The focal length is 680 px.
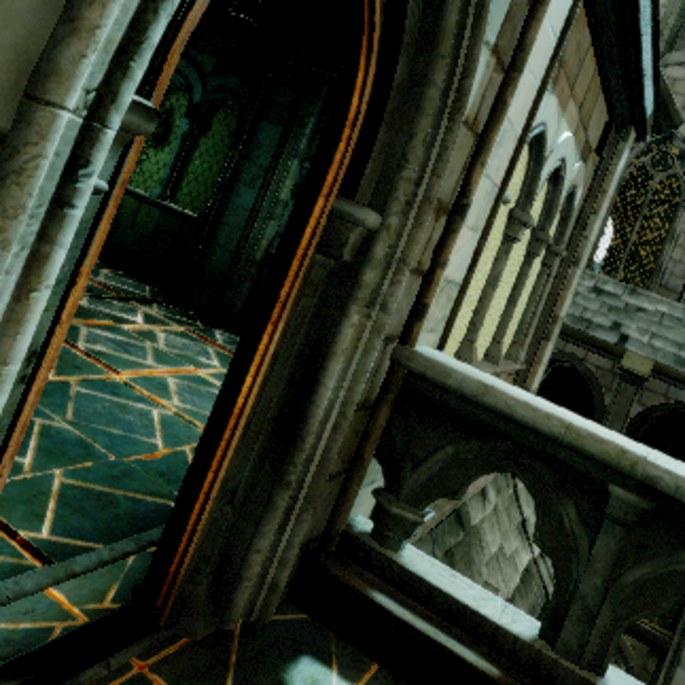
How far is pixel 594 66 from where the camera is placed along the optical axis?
203 inches

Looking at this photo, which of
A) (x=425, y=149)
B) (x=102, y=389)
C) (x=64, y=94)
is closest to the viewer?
(x=64, y=94)

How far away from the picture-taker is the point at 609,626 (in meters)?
3.08

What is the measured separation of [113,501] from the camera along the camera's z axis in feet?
13.0

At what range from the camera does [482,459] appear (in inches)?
131

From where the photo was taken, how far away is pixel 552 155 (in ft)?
16.3

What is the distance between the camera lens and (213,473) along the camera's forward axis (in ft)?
9.16

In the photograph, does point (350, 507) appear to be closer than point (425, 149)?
No

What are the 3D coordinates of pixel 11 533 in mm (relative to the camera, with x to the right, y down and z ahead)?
(-1488, 822, 3399)

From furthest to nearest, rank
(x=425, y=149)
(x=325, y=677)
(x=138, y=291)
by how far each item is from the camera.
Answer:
1. (x=138, y=291)
2. (x=325, y=677)
3. (x=425, y=149)

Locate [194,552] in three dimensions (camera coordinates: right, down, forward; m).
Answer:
(-0.58, 0.80, 2.94)

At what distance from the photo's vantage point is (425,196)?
9.41 feet

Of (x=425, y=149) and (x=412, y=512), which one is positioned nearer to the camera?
(x=425, y=149)

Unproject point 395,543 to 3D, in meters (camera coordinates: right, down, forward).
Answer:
(0.27, 0.94, 3.50)

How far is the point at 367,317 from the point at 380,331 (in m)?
0.10

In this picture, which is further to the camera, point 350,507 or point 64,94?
point 350,507

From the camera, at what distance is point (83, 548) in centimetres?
347

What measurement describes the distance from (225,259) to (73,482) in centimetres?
526

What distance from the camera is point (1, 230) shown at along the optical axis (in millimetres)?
1217

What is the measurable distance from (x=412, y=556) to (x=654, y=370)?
45.5 ft

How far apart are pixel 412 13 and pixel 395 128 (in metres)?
0.47

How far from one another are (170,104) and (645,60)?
4806 centimetres

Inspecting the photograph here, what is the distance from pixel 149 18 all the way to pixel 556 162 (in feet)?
14.6
